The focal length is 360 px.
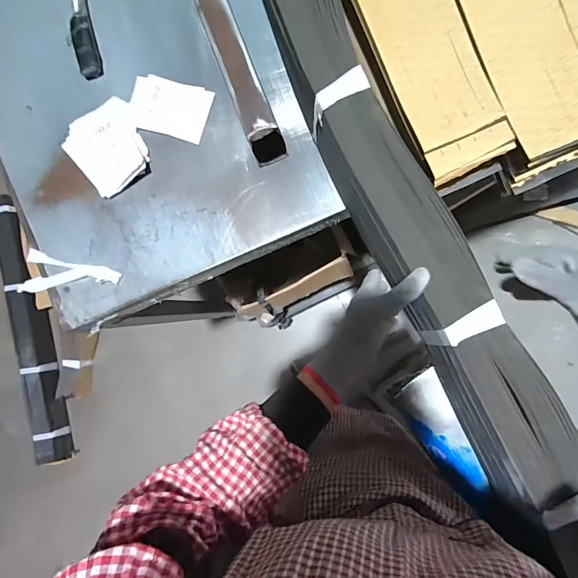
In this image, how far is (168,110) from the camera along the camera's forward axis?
1.794ft

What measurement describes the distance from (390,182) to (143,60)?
0.414 metres

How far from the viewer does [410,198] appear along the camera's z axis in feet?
1.295

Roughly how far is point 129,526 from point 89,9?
67.1cm

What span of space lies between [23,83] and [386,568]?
74.7cm

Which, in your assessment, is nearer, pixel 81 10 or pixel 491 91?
pixel 491 91

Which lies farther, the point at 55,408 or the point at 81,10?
the point at 55,408

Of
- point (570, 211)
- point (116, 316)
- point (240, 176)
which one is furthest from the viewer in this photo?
point (570, 211)

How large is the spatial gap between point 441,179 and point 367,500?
0.364 metres

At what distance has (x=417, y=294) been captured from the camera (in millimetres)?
358

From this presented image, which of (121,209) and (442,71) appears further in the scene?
(121,209)

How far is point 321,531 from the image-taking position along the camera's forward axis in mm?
235

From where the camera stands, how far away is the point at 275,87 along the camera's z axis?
0.530m

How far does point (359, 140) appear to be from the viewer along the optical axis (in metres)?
0.403

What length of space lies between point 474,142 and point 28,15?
0.658 meters

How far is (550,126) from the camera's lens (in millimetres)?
399

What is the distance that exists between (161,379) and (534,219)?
1.557 meters

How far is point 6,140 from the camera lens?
1.894 ft

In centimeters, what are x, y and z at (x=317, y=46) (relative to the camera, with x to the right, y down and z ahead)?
(3.4, -26.5, 41.3)

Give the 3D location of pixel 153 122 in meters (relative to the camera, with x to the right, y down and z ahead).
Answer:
(-0.191, -0.237, 0.549)

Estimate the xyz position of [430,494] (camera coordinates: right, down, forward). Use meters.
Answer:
(0.157, 0.227, 0.376)

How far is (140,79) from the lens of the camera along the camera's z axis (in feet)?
1.825

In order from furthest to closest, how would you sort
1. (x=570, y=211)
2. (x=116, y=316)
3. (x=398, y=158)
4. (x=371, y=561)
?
1. (x=570, y=211)
2. (x=116, y=316)
3. (x=398, y=158)
4. (x=371, y=561)
